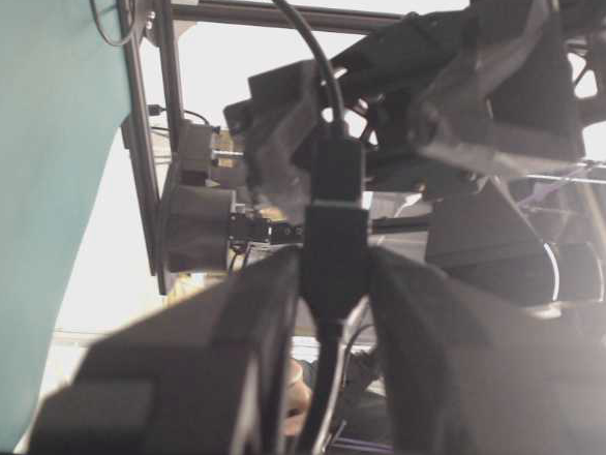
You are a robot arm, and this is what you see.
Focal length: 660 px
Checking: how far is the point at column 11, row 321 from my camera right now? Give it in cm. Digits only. 37.0
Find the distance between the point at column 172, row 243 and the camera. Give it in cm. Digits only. 79.3
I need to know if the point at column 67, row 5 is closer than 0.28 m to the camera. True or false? false
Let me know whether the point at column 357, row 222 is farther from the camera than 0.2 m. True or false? false
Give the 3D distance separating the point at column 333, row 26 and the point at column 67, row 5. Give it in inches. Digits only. 18.9
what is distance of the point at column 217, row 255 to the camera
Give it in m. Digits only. 0.796
